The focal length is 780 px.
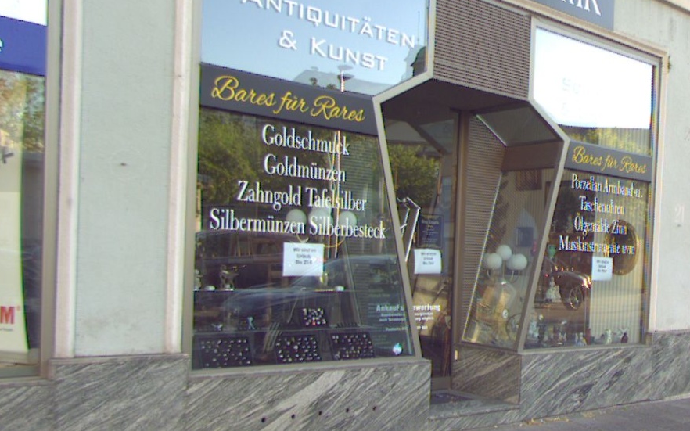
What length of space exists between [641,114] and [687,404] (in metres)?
2.78

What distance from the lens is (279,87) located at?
5087 millimetres

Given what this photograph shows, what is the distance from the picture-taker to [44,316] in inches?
172

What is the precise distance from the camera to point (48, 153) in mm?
4362

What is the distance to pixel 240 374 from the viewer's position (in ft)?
15.8

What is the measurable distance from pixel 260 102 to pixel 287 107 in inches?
7.9

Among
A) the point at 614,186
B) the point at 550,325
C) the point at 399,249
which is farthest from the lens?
the point at 550,325

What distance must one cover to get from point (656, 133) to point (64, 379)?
5.61m

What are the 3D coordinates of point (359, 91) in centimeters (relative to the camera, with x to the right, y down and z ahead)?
(12, -80, 539)

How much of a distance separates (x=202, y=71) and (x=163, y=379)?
1.75 metres

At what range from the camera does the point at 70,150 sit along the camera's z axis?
4466 millimetres

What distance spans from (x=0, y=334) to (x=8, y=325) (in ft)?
0.24

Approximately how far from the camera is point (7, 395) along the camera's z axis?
4199mm

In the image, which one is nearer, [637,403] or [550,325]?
[637,403]

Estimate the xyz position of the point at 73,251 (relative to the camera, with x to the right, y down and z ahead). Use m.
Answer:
(-1.43, 0.20, 4.48)

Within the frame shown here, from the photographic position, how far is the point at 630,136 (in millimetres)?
7571

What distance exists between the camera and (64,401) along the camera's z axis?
170 inches

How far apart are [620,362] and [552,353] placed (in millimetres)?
977

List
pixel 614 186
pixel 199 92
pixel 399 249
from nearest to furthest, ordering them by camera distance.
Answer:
pixel 199 92 → pixel 399 249 → pixel 614 186

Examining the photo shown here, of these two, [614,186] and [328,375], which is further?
[614,186]

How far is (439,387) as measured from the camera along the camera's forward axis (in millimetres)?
6748

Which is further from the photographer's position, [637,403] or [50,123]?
[637,403]

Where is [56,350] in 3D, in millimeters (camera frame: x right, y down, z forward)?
(-1506, 699, 4382)
